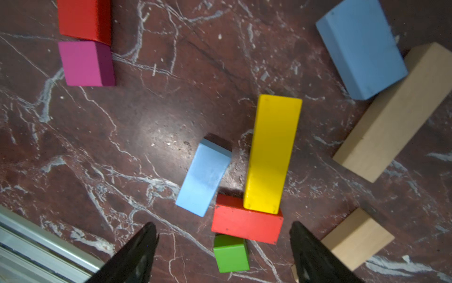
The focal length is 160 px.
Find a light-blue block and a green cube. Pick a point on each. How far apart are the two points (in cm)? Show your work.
Light-blue block: at (203, 178), depth ≈ 13.5 cm
Green cube: at (231, 253), depth ≈ 15.2 cm
Difference in the image plane ≈ 7.5 cm
Depth difference = 15.2 - 13.5 = 1.7 cm
Total distance = √(difference in the image plane² + depth difference²) = √(7.5² + 1.7²) = 7.7 cm
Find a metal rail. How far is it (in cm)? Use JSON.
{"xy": [36, 244], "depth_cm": 19.2}
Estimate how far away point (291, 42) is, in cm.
11.8
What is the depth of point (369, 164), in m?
0.121
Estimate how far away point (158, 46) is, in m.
0.127
